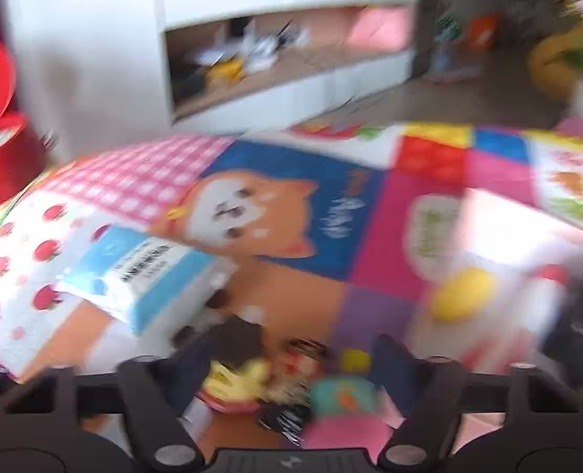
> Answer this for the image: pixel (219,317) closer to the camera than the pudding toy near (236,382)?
No.
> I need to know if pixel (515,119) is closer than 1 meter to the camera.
No.
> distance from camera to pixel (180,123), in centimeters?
Approximately 123.1 centimeters.
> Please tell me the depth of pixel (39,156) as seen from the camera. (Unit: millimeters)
Approximately 559 millimeters.
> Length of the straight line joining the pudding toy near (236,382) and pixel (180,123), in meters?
Approximately 1.172 meters.
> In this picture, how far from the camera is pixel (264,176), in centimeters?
Approximately 42.3 centimeters.
